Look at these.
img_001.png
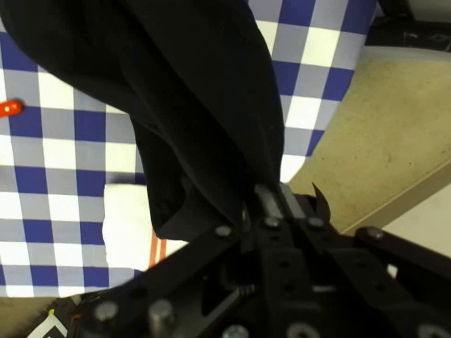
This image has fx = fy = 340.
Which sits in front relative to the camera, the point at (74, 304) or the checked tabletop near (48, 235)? The checked tabletop near (48, 235)
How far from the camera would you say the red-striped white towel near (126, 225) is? 478 mm
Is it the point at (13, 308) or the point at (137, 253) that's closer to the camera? The point at (137, 253)
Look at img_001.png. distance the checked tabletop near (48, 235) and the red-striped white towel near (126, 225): 129 mm
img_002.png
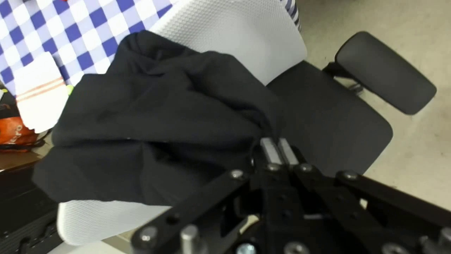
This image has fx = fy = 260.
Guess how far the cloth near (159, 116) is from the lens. 197 mm
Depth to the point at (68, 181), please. 225 mm
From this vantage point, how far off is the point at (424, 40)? 1157 mm
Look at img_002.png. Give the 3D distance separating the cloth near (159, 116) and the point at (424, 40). 1397 mm
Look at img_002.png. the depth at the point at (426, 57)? 1165 mm
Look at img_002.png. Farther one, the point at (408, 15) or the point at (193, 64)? The point at (408, 15)
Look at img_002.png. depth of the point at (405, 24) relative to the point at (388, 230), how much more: 1085 mm
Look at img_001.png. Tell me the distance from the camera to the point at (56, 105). 424 mm
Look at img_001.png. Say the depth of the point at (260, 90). 215 mm
